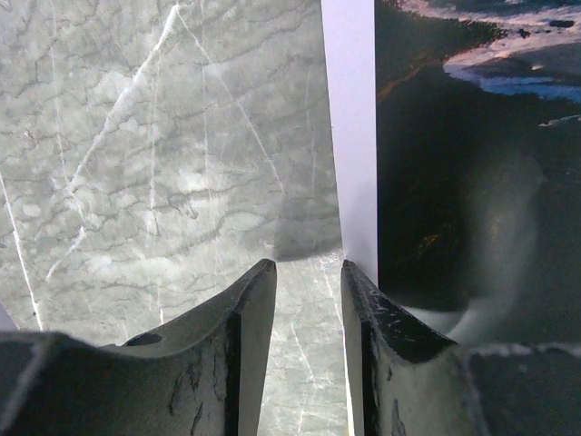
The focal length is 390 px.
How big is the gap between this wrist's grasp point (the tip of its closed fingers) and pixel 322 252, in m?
0.008

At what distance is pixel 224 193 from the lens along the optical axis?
0.503ft

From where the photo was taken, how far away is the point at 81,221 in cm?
18.1

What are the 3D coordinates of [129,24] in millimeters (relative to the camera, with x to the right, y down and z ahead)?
(-54, -65, 136)

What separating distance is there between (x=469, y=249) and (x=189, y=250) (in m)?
0.11

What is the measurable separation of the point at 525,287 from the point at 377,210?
0.06 m

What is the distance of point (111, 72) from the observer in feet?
0.48

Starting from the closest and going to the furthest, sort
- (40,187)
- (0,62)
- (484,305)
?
(484,305)
(0,62)
(40,187)

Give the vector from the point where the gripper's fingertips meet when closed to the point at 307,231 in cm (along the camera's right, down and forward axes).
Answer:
(0.0, -1.3, 0.0)

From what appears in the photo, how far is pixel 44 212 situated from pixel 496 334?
0.651 feet

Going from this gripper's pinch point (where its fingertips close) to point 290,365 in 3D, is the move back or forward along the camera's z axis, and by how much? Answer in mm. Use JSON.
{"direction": "forward", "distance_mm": 34}

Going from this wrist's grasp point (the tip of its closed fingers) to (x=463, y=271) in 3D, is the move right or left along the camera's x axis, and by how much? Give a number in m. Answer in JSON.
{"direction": "right", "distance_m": 0.054}

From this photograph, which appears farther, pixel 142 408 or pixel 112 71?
pixel 112 71

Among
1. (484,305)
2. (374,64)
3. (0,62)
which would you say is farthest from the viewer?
(0,62)

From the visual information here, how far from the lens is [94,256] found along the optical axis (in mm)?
189

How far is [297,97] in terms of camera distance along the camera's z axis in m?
0.13

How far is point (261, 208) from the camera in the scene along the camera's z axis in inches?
5.95

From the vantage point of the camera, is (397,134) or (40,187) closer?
(397,134)

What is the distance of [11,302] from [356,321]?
21.2 cm

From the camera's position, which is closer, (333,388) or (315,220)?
(315,220)

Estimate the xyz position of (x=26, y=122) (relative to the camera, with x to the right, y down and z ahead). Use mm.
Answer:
(-106, -39, 166)

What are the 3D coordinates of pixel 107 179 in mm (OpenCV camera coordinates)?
(-74, -16, 167)

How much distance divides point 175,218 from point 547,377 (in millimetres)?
152

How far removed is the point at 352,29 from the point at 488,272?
9.1 centimetres

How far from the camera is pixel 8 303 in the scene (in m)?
0.22

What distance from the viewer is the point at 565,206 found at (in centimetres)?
11.2

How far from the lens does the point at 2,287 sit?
21.9cm
